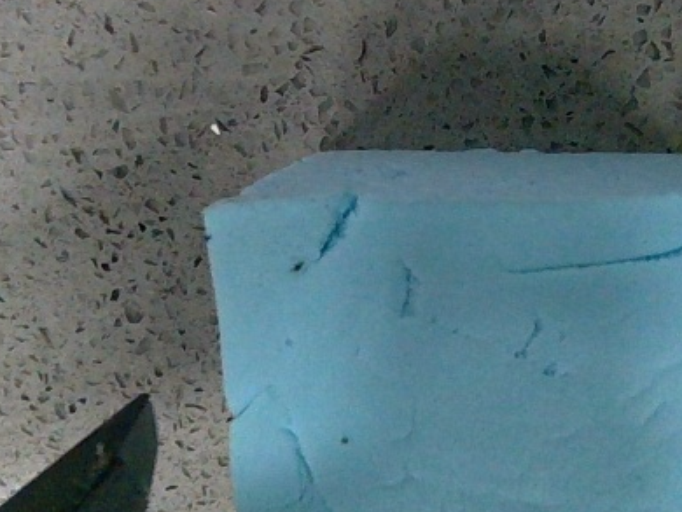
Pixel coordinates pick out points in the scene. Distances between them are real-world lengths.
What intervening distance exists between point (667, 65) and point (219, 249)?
0.080 metres

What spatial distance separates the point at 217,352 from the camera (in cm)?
12.8

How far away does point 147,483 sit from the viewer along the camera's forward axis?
9.5 centimetres

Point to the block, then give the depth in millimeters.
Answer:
(539,423), 67 millimeters

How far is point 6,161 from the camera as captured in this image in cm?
12.5

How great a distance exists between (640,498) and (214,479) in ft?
0.289

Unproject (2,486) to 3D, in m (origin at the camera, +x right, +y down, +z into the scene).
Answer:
(-0.069, 0.047, 0.142)

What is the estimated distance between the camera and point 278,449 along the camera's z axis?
0.229 feet

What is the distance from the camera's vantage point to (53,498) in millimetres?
76

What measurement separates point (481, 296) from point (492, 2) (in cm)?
6.2

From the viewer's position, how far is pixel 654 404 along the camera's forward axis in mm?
65

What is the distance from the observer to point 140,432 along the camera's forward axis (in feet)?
0.303

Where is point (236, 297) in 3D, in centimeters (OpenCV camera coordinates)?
(-1.0, 0.4, 6.7)

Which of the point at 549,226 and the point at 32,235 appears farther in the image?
the point at 32,235

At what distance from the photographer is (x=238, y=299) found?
0.220ft

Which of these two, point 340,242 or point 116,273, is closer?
point 340,242

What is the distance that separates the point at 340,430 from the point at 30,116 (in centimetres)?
8.7

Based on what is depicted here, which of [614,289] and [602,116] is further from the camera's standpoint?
[602,116]
